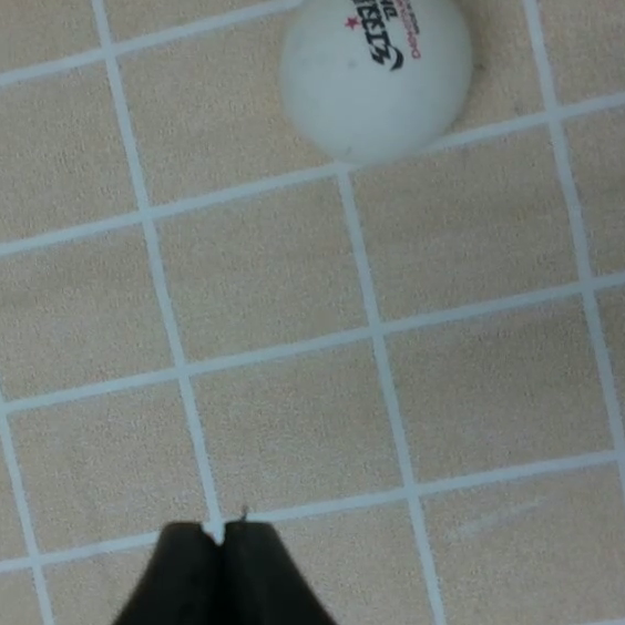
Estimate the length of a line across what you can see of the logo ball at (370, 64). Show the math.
Physical size ~ 3.8 cm
Endpoints: (280, 72), (472, 56)
Size in pixels = sqrt((472 - 280)**2 + (72 - 56)**2) = 193 px
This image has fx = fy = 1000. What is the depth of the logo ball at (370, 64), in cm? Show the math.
Depth = focal length * physical size / size in pixels = 1000 * 3.8 / 193 = 19.7 cm
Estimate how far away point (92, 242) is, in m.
0.24
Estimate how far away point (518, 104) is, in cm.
22.6
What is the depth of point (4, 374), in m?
0.25
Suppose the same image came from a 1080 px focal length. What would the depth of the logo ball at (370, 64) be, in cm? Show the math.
Depth = focal length * physical size / size in pixels = 1080 * 3.8 / 193 = 21.3 cm
